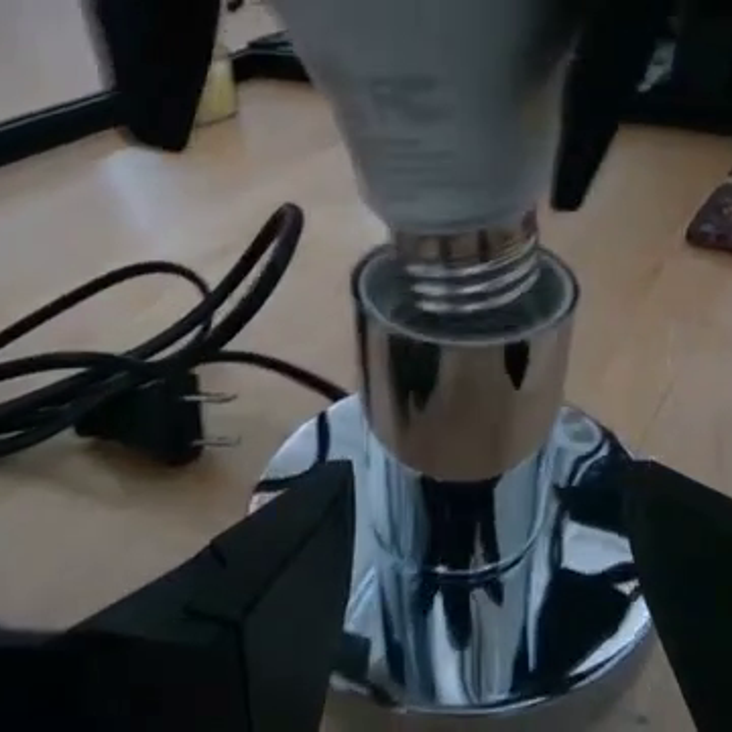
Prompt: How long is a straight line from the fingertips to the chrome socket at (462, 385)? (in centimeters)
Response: 2

